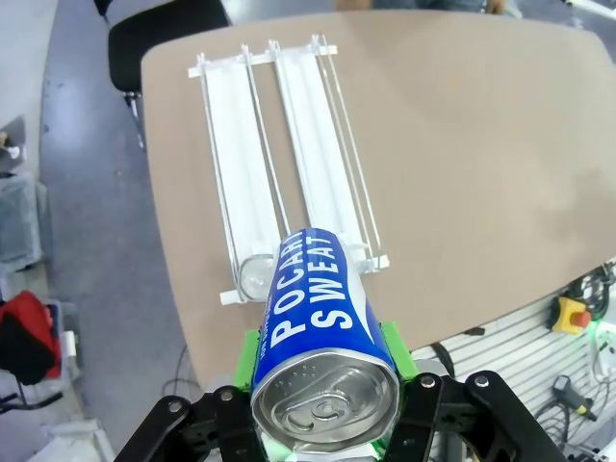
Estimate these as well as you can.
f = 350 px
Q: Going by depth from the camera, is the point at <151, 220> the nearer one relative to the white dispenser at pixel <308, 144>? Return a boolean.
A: false
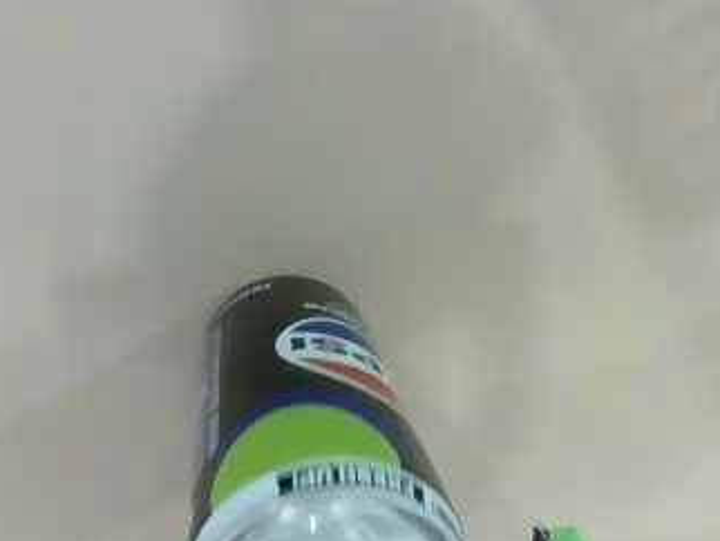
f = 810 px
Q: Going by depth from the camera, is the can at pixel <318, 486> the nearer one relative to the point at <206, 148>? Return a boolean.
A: true
